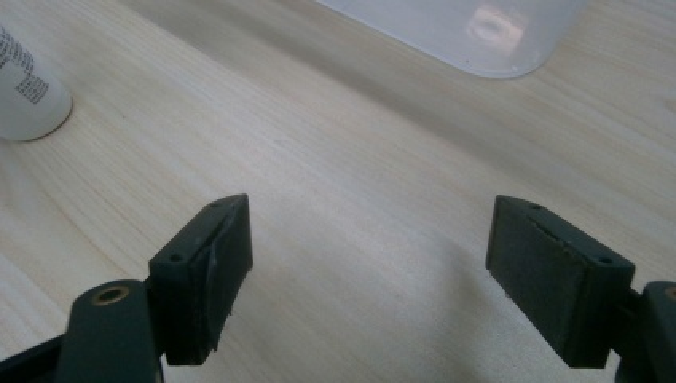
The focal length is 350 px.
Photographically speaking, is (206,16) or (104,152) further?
(206,16)

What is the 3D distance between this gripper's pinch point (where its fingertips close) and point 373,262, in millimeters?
16

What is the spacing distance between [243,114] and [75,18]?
0.11m

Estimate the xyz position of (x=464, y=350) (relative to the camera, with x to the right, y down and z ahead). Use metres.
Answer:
(0.039, 0.048, 0.105)

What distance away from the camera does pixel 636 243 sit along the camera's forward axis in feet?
0.39

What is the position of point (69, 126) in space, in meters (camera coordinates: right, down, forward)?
(-0.110, -0.027, 0.142)

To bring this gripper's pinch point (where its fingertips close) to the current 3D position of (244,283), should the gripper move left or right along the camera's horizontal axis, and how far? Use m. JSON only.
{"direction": "left", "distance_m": 0.039}

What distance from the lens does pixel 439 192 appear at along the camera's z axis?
0.415ft

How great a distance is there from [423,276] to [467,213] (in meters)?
0.03

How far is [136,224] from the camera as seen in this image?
0.406 ft

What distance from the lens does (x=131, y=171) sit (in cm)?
13.3

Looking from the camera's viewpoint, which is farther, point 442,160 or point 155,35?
point 155,35

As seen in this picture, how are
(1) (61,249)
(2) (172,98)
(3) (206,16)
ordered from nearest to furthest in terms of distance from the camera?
(1) (61,249), (2) (172,98), (3) (206,16)

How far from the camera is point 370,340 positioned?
0.11m

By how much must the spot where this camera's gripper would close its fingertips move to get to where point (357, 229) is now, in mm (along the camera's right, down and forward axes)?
(-2, 5, 9)

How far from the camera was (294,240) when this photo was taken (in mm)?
120

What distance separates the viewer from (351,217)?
4.84 inches

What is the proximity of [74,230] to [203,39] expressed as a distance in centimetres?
9.9

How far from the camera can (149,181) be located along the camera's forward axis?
0.13 m

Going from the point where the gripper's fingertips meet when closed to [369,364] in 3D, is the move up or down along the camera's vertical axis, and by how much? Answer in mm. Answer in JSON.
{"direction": "down", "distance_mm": 43}

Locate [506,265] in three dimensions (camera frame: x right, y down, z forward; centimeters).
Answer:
(4.3, 1.9, 8.7)

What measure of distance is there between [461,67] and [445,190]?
61mm

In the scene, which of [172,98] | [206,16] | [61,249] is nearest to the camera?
[61,249]

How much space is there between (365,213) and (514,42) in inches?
4.27

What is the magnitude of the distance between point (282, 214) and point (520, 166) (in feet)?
0.30

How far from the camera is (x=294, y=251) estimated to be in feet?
0.39

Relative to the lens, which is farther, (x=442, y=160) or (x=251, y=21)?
(x=251, y=21)
